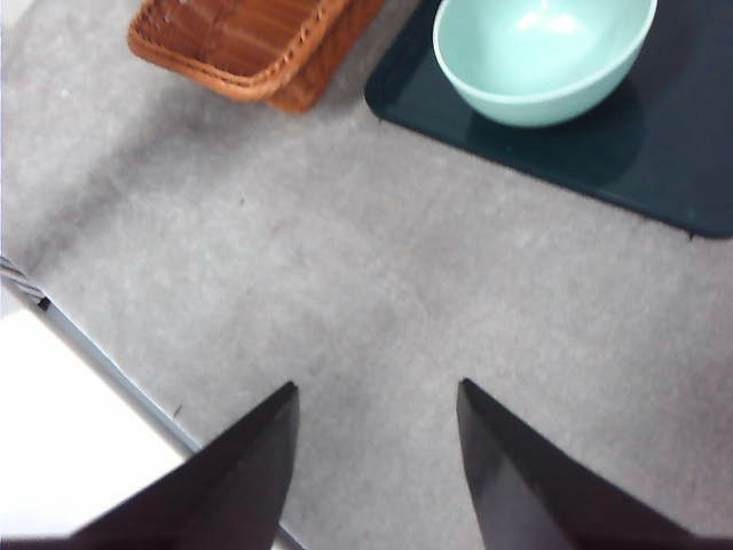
The fingertips will meet the dark tray at column 649, row 151 after a gripper-frame move of 0.156 m right, 0.030 m up and 0.196 m forward.
For the jaws to point directly at the teal bowl at column 530, row 62, the camera frame direction is up.
For the fingertips to be even with the teal bowl at column 530, row 62, the arm must advance 0.268 m.
The arm's lateral step to align the jaws with the teal bowl at column 530, row 62 is 0.103 m right.
